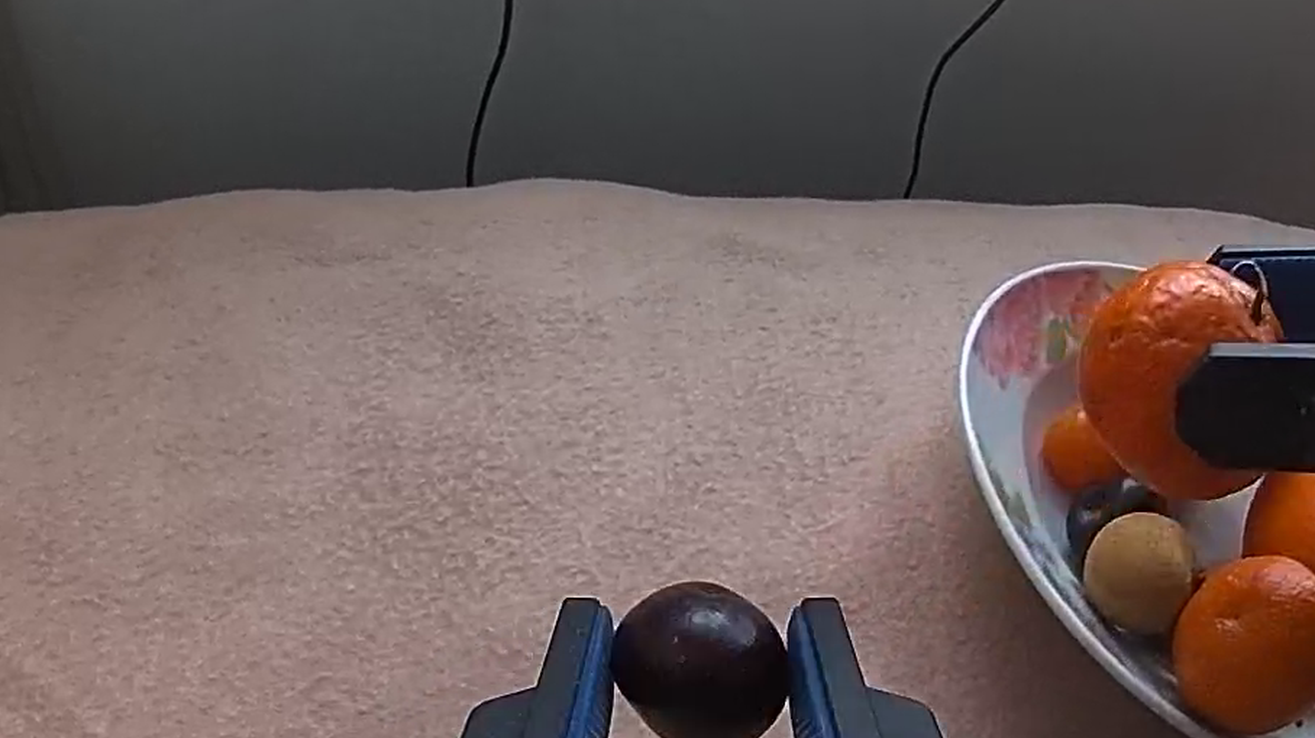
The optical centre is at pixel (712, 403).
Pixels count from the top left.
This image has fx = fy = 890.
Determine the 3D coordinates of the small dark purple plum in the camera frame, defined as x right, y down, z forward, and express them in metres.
(0.000, 0.034, 0.109)

